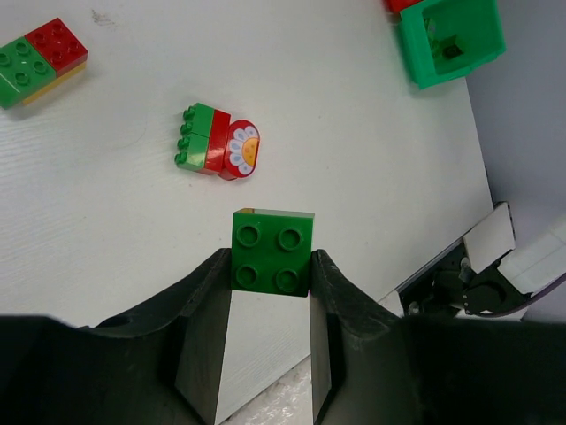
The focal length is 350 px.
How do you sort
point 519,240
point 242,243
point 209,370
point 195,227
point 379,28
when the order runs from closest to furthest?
point 209,370 < point 242,243 < point 195,227 < point 379,28 < point 519,240

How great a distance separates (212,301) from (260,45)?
392 mm

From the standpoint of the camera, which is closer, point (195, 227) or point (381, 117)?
point (195, 227)

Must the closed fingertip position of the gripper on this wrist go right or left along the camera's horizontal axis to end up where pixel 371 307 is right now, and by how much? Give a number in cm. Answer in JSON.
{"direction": "right", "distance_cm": 2.8}

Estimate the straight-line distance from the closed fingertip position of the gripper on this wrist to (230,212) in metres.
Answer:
0.253

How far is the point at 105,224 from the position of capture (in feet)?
1.071

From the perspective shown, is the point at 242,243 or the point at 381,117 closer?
the point at 242,243

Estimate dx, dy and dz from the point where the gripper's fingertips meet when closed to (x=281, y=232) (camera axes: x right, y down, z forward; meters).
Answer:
(0.006, -0.012, -0.021)

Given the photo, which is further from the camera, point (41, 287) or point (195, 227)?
point (195, 227)

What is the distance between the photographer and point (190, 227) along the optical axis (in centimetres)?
37.1

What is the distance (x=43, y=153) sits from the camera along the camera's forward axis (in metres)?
0.300

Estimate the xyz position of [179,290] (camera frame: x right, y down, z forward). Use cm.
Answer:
(-2.8, 2.0, 9.7)

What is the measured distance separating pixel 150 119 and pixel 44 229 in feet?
0.467

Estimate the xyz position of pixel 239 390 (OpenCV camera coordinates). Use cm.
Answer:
(-4.7, 20.1, 40.0)

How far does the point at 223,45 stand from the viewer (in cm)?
39.2

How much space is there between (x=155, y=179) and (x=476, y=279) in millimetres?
457

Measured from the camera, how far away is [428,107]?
598 millimetres

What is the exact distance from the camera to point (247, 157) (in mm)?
373

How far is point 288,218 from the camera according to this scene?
13.0cm

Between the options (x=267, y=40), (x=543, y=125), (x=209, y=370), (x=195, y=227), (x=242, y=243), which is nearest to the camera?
(x=209, y=370)

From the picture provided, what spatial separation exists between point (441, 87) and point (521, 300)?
0.385 meters

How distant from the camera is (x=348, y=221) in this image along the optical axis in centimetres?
49.4

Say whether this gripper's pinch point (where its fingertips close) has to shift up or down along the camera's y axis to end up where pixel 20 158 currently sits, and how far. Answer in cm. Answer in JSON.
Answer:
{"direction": "up", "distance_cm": 6.7}

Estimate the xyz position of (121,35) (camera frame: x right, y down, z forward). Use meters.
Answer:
(-0.154, -0.178, 0.334)

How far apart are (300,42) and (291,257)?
402 millimetres

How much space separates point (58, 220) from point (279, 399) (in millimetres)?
323

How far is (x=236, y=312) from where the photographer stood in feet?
1.311
